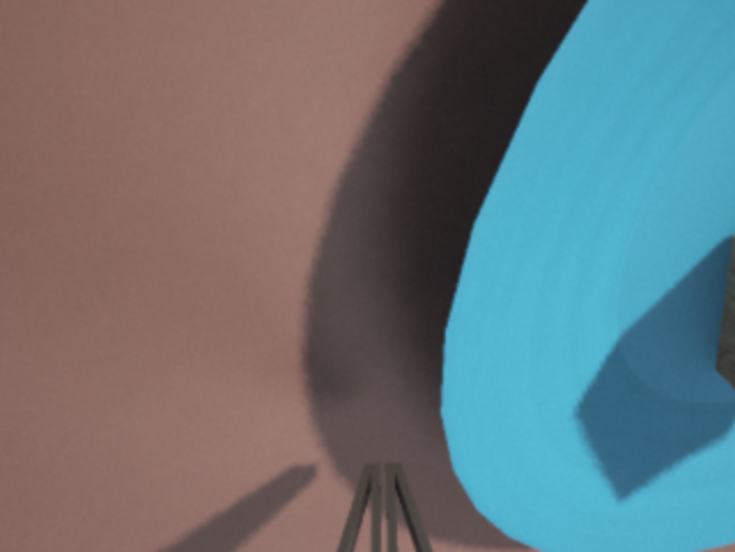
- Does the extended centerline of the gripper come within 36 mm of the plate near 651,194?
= Nope
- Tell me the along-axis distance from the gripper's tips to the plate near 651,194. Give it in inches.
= 0.8
